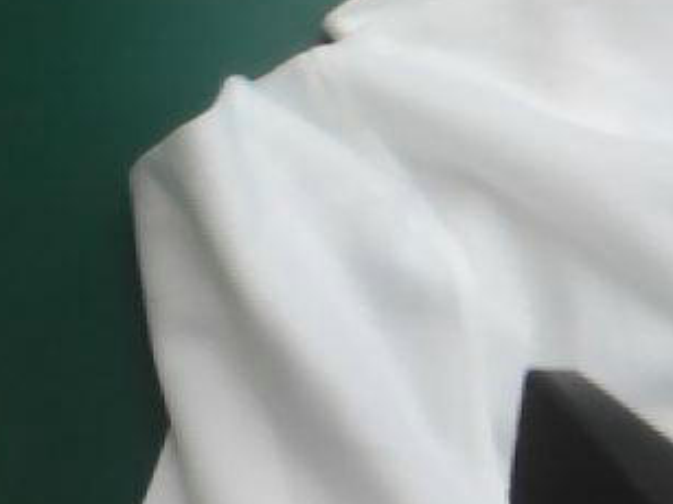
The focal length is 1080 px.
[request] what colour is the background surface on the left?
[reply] it's dark green.
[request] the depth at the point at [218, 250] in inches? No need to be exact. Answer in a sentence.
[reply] The distance from the camera to the point at [218, 250] is 10 in.
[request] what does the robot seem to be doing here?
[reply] it looks like it's handling a piece of cloth, maybe to fold or straighten it, though one photo can't say for sure.
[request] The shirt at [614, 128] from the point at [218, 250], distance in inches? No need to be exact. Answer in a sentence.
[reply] The shirt at [614, 128] and the point at [218, 250] are 4 in apart.
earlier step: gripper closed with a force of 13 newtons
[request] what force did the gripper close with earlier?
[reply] it closed with a force of 13 newtons.
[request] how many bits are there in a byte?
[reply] eight bits
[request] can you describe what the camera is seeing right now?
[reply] a piece of white fabric with soft folds fills most of the view, lying against a dark green surface. a dark, angular object pokes in at the bottom right, probably part of the gripper. the picture is a bit blurry.
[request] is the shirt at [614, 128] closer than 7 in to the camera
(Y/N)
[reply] N
